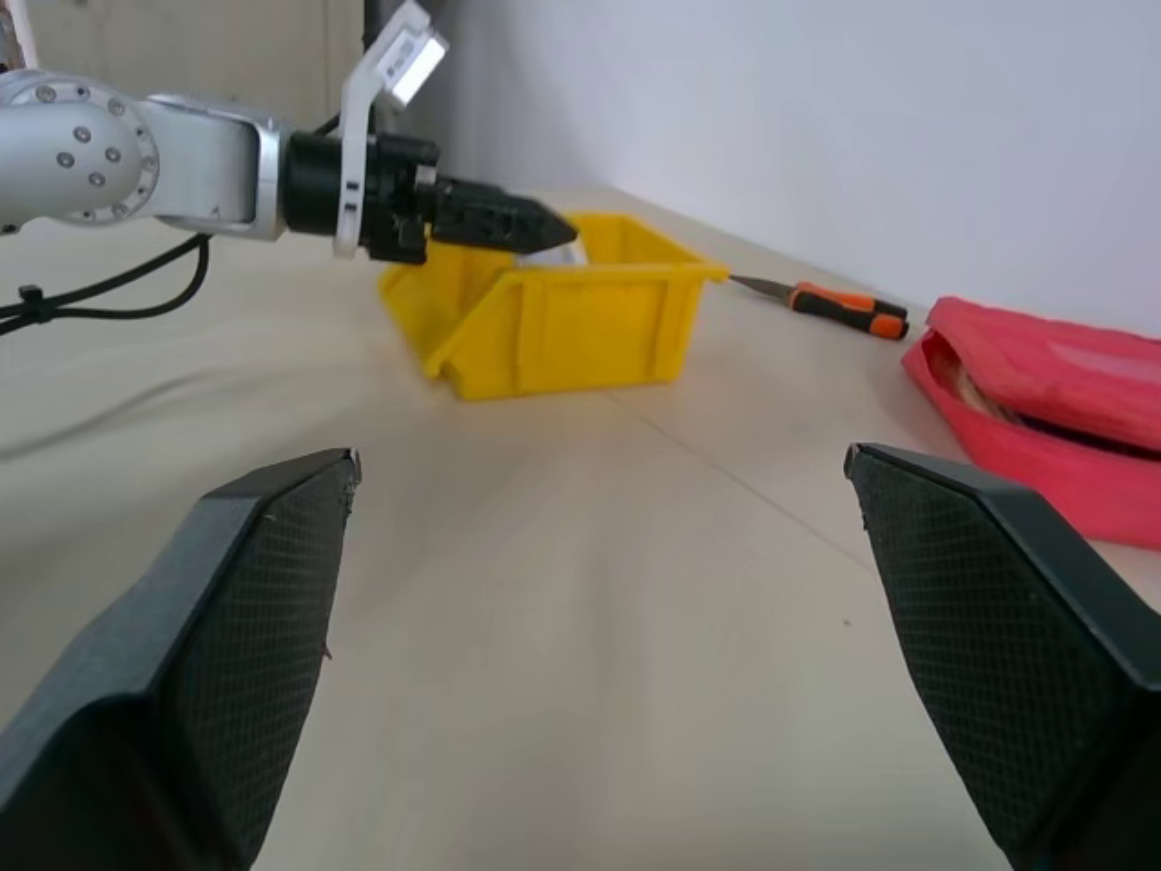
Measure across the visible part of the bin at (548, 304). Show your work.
Actual size: about 18.0 cm
Edges: (395, 319), (700, 290)
Size in the image = sqrt((700 - 395)^2 + (319 - 290)^2) = 306 px
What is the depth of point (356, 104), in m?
0.309
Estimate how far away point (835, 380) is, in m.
0.499
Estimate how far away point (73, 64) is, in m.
0.819
